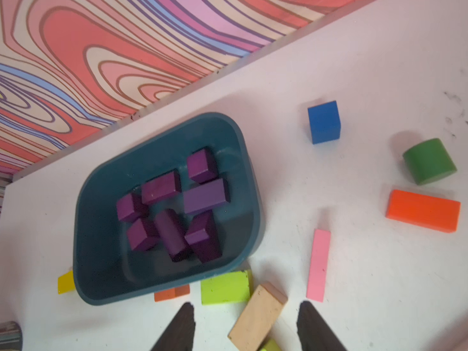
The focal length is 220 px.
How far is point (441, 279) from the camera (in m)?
0.191
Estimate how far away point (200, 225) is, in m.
0.263
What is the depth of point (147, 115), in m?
0.385
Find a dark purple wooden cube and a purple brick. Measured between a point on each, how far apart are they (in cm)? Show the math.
Dark purple wooden cube: pixel (201, 235), depth ≈ 25.5 cm
Purple brick: pixel (201, 162), depth ≈ 27.3 cm
Offset across the image ≈ 8.3 cm
Depth offset = 27.3 − 25.5 = 1.8 cm
Total distance = √(offset across the image² + depth offset²) = √(8.3² + 1.8²) = 8.5 cm
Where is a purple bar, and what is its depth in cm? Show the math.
Position in the image: (207, 196)
Opposite edges: (201, 185), (209, 209)
Apparent size = √((209 − 201)² + (209 − 185)²) = 25 px
Actual size ≈ 3.3 cm
Depth = focal length × actual size ÷ apparent size = 220 × 3.3 ÷ 25 = 29.0 cm
